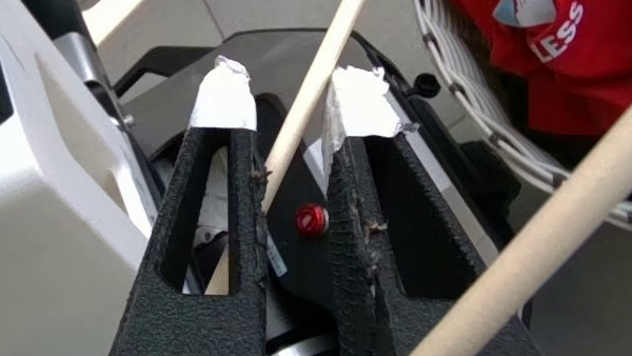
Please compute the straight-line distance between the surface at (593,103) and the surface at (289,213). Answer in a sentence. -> It comes to 30.1cm.
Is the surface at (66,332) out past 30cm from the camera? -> yes
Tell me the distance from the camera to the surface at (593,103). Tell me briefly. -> Close to 38.6cm.
